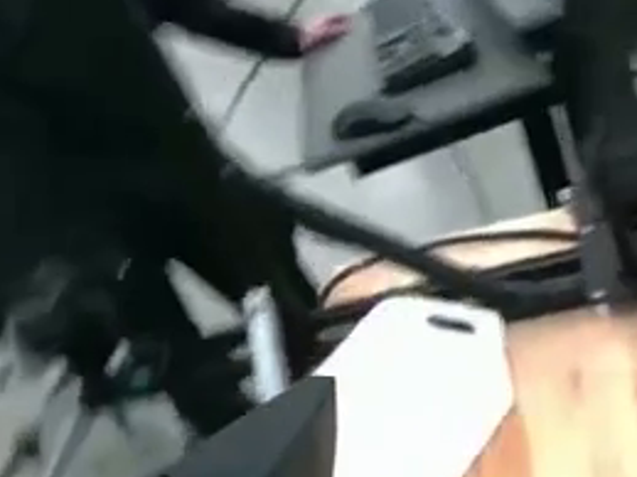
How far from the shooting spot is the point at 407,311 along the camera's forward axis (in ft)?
2.389

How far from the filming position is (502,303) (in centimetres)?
76.2

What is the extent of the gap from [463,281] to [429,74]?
49.9 centimetres

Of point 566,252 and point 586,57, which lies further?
point 566,252

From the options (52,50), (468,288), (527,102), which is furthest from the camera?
(52,50)

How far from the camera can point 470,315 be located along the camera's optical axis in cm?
69.1

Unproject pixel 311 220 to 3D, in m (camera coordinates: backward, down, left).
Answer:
(-0.747, -0.016, 0.004)

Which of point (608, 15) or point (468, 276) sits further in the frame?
point (468, 276)

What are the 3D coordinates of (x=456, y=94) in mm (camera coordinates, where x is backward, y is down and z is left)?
(-1099, -197, -191)

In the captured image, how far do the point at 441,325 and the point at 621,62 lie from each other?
0.272 meters

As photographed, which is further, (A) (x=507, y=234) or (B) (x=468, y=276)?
(A) (x=507, y=234)

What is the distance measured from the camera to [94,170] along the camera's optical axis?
1.271 m

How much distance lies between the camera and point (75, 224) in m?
1.227

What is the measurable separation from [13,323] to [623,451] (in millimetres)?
600

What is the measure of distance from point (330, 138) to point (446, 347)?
0.493 metres

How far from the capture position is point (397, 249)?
2.485 ft

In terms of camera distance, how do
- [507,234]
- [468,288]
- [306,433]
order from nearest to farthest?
[306,433]
[468,288]
[507,234]

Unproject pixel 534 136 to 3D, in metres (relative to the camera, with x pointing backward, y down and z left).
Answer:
(-1.095, -0.142, -0.302)

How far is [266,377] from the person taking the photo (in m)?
0.773

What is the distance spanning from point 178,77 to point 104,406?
41.8cm

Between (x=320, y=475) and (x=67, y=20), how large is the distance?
1213 millimetres

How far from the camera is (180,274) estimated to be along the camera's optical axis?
4.523ft

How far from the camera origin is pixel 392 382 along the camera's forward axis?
0.679m
